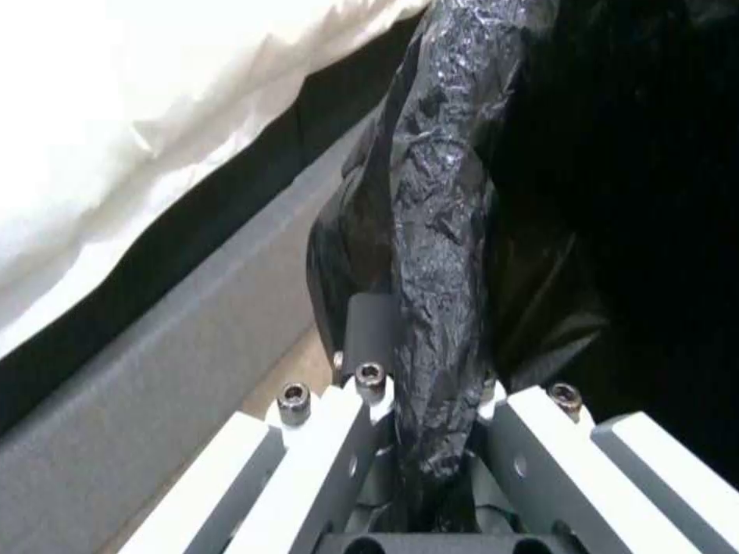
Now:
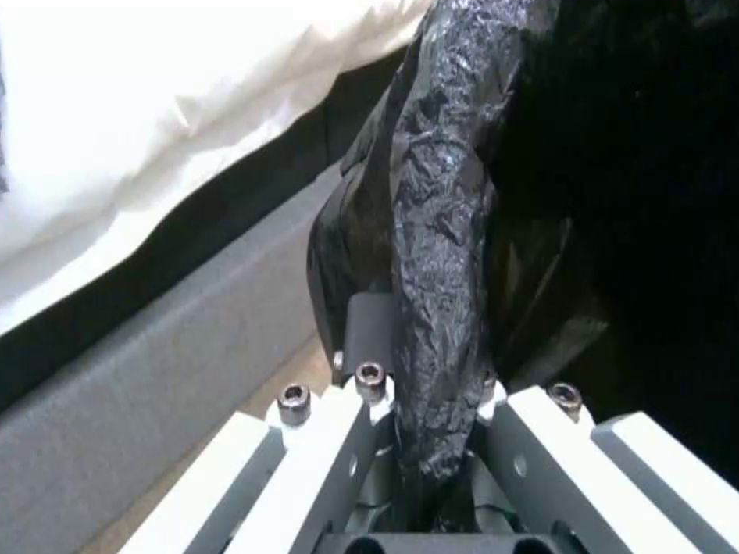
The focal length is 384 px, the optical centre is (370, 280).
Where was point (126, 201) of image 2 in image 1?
[91, 232]
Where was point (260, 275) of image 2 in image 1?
[241, 284]
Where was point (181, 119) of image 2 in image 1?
[141, 144]
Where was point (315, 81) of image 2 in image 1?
[281, 86]
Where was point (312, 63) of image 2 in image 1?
[275, 70]
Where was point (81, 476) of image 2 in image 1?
[74, 500]
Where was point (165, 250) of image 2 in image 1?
[141, 271]
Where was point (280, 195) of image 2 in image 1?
[257, 203]
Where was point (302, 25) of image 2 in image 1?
[261, 33]
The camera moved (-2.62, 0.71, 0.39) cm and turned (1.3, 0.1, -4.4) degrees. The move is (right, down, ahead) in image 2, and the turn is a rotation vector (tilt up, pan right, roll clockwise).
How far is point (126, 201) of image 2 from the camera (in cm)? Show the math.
In image 1: (91, 232)
Lens distortion: small, but non-square pixels can throw off triangulation
Depth by eye ≈ 27.5 cm
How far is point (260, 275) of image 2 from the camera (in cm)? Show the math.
In image 1: (241, 284)
Lens distortion: small
With the camera's turn undone = (241, 284) rotated by (-1.3, -0.1, 4.4) degrees = (240, 283)
Shift in x = 240 - 260 = -20 px
Pixels from centre = 240 - 370 = -130 px
Depth = (focal length * move right - pixels from centre * move ahead) / shift = (384 * (-2.62) - (-130) * 0.39) / (-20) = (-1006.08 - (-50.7)) / (-20) = -955.38 / (-20) = 47.8 cm
